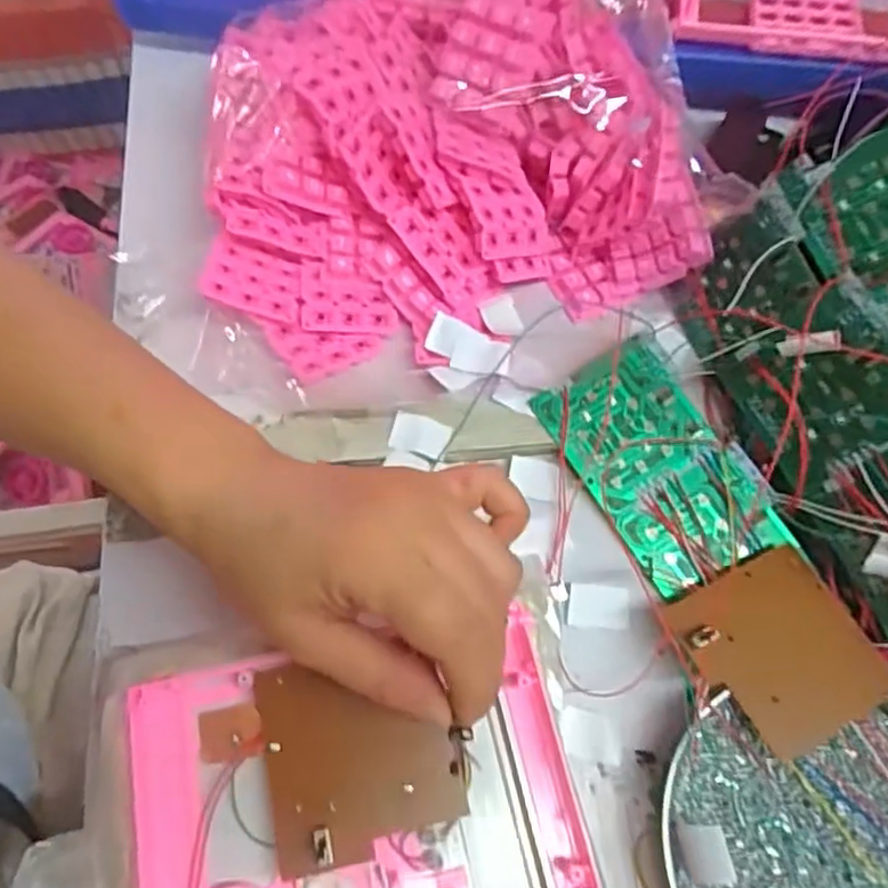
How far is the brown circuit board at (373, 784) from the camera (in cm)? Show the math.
Opposite edges: (264, 771), (465, 771)
Real size ≈ 7.8 cm
Apparent size = 465 - 264 = 201 px
Focal length ≈ 710 px
Depth = focal length × real size / apparent size = 710 × 7.8 / 201 = 27.6 cm
